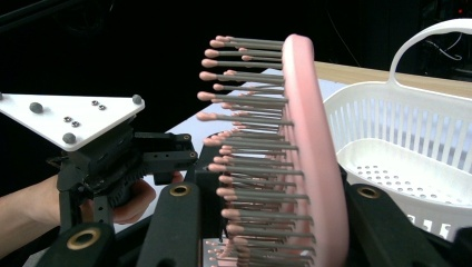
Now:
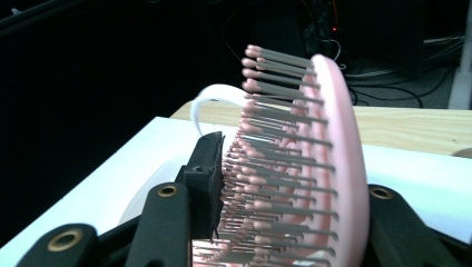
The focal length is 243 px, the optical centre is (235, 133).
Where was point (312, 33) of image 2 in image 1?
[430, 13]
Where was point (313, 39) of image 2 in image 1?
[431, 20]
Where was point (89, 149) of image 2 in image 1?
[184, 90]
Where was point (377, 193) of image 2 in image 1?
on the gripper
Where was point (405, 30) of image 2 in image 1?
out of view
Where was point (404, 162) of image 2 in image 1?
out of view
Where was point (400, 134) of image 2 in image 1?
out of view
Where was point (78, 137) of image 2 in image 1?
[178, 77]
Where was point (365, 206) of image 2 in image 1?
on the gripper
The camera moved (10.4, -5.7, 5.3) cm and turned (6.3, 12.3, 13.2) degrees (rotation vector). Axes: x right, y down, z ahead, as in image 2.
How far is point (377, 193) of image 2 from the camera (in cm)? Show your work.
Match in image 1: it moves with the camera, so can't triangulate
Estimated depth ≈ 7.1 cm
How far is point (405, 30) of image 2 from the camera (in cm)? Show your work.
Match in image 1: out of view, so can't triangulate
Estimated depth ≈ 118.0 cm
